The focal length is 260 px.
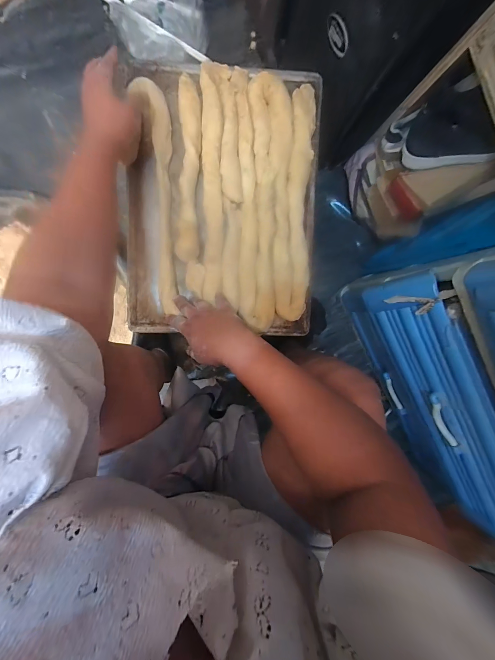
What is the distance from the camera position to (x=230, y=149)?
428 millimetres

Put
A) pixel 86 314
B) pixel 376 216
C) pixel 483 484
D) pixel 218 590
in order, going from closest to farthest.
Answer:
pixel 218 590
pixel 86 314
pixel 483 484
pixel 376 216

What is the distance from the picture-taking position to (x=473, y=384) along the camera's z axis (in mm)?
422

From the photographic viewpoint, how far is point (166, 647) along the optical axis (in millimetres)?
138

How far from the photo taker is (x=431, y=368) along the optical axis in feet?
1.583

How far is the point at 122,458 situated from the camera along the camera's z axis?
12.31 inches

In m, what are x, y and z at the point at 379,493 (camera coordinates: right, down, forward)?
(0.114, 0.142, 0.225)

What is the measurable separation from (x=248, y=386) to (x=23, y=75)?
100.5 centimetres

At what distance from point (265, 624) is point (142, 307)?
422 mm

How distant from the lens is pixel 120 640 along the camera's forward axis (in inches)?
5.15

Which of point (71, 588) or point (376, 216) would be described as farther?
point (376, 216)

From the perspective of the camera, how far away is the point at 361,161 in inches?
25.39

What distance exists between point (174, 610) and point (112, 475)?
18.6 cm

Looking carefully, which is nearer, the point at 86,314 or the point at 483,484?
the point at 86,314

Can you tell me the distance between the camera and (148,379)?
15.54 inches

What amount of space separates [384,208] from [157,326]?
59.7cm

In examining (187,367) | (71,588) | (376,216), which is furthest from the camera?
(187,367)

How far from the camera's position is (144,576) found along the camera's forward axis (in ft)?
0.521

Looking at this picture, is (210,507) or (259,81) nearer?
(210,507)

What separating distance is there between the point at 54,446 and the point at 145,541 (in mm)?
97

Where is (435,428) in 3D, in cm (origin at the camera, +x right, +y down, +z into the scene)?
(39.3, 20.6, 54.1)

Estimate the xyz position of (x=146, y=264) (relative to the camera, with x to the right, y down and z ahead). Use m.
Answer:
(-0.175, -0.115, 0.451)

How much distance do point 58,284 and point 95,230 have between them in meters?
0.082
